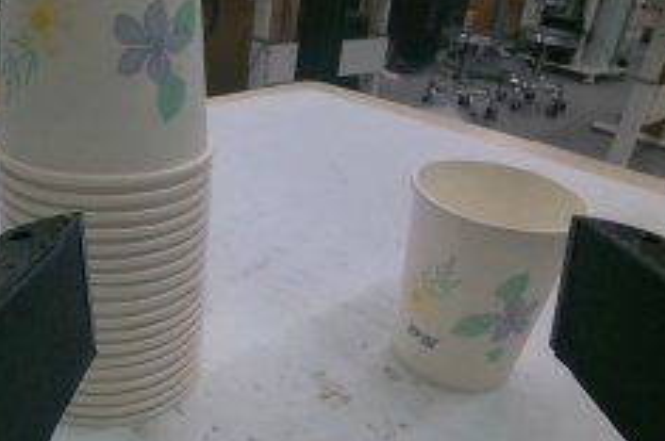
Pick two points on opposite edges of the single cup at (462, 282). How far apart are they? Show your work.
True size ~ 10.0 cm
Opposite edges: (424, 376), (511, 167)
Apparent size = sqrt((511 - 424)**2 + (376 - 167)**2) = 226 px
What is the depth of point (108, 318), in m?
0.200
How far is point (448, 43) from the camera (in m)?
4.207
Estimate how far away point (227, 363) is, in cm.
25.9
